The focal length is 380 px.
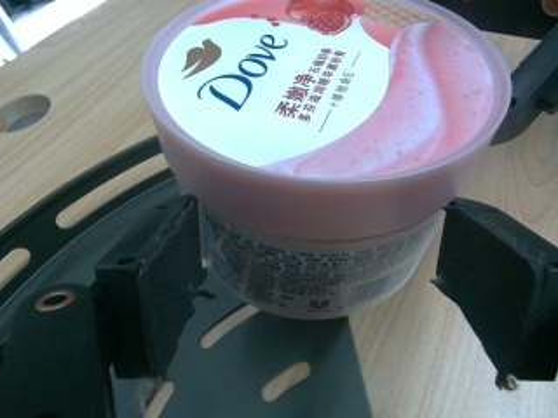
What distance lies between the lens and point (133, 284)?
0.067 metres

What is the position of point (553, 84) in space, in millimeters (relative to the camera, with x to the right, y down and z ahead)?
(82, -37, 110)

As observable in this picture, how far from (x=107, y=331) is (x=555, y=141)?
28.7cm

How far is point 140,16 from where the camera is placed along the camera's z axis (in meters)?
0.408

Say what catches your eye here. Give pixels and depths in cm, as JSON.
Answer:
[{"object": "tub", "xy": [326, 112], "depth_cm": 7.9}]

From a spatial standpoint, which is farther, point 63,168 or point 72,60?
point 72,60

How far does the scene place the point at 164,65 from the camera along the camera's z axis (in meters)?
0.088

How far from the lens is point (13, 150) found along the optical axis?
0.977 ft

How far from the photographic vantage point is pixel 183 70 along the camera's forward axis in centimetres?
8.7

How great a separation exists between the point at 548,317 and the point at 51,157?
1.044 feet

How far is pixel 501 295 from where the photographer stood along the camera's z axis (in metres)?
0.076

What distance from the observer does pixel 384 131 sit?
7.6cm

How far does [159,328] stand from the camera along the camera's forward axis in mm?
75

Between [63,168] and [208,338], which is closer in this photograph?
[208,338]

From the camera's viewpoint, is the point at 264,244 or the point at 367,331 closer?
the point at 264,244

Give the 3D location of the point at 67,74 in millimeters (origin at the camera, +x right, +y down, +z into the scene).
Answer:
(-199, -127, 357)

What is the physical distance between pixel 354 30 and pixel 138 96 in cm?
27.3

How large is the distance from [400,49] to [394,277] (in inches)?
2.34
